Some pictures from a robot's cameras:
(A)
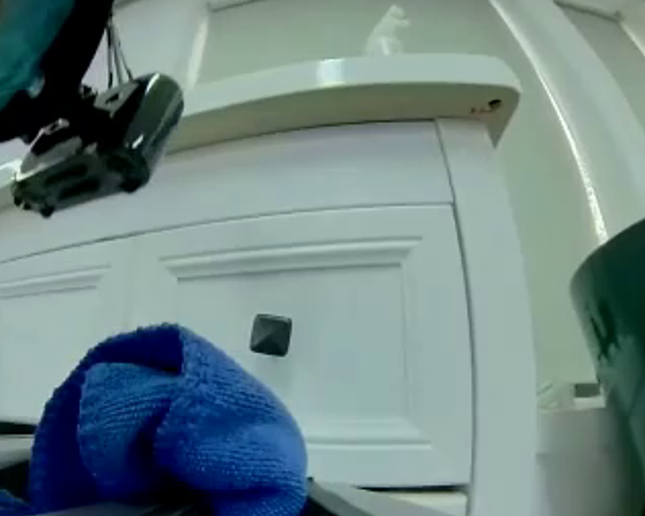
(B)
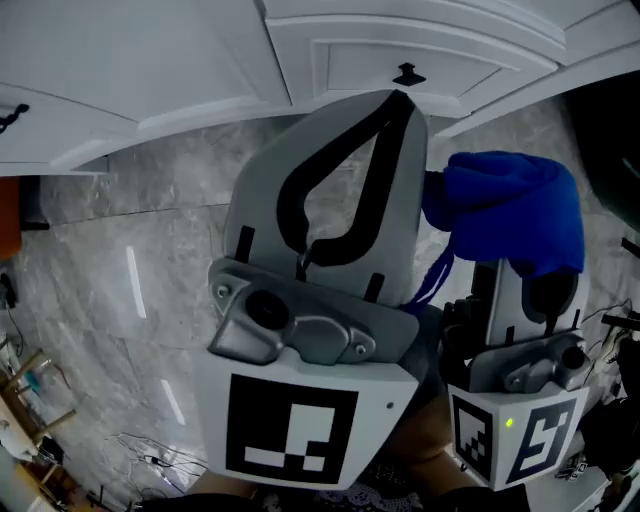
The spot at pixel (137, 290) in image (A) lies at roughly 0.255 m from the camera.
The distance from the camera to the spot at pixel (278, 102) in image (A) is 0.281 m.
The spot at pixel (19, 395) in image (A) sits 0.227 m from the camera.
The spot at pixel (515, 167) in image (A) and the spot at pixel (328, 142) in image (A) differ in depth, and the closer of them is the spot at pixel (328, 142) in image (A).
